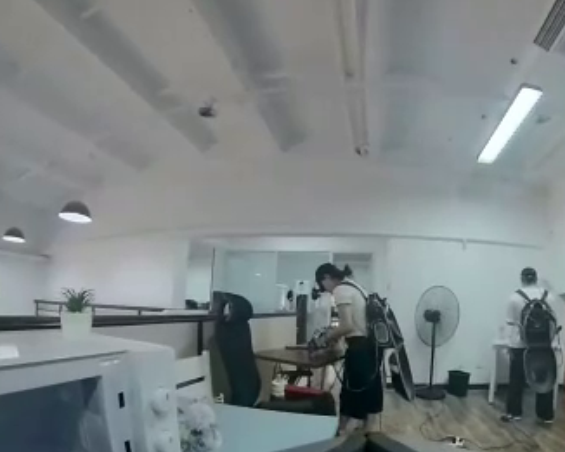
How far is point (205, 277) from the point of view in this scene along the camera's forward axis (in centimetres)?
495.7

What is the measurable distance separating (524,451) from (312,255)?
12.395 ft

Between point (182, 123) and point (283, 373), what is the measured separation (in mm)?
3714

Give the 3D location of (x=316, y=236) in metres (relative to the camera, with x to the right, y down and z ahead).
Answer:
(0.478, 0.142, 3.823)

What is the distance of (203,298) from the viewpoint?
4.823 m

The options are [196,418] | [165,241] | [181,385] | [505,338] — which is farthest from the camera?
[165,241]

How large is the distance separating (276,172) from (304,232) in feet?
3.624

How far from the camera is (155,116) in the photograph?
3.846m

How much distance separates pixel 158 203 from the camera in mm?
4893

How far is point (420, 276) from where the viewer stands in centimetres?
305.0

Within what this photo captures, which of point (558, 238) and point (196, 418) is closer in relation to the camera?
point (196, 418)

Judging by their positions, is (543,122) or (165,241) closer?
(543,122)

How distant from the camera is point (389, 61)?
2282 millimetres

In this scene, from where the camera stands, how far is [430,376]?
2.514 m

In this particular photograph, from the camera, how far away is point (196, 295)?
4.854 metres

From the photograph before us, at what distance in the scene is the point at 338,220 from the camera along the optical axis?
3696 millimetres

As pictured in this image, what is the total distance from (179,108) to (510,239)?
4847 millimetres

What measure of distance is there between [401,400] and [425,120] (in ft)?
11.081

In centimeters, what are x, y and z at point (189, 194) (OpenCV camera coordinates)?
(-158.6, -55.9, 474.4)

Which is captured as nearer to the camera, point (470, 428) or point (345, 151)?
point (470, 428)

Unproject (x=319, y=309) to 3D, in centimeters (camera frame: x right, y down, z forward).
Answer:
(52.6, 123.5, 378.0)

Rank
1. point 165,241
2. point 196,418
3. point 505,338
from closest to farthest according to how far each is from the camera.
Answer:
point 196,418, point 505,338, point 165,241

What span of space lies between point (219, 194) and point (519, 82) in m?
4.262
